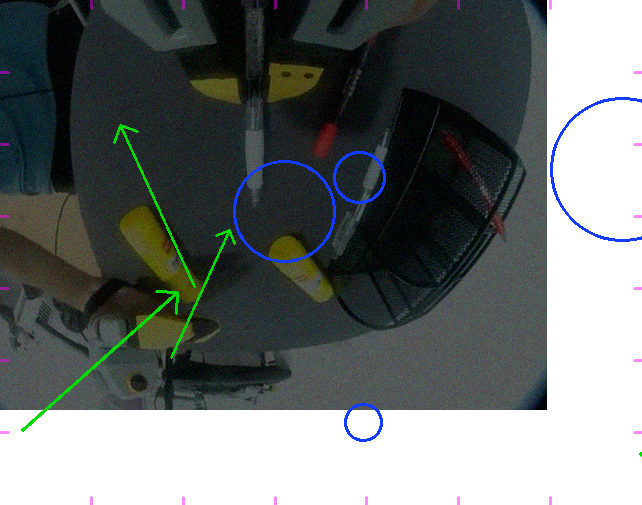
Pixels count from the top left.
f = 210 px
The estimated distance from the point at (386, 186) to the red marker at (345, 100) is 3.2 inches.
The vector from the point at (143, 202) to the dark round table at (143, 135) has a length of 2.3 inches.
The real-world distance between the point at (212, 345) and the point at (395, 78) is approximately 20.1 inches.
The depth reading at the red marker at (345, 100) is 5.0 inches.
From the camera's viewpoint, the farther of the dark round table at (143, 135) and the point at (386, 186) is the point at (386, 186).
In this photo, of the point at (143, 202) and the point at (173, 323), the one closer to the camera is the point at (173, 323).
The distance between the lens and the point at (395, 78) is 5.0 inches.
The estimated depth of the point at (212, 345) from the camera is 14.3 inches.
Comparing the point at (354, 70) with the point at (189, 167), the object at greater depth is the point at (189, 167).
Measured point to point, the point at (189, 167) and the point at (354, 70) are 5.3 inches apart.
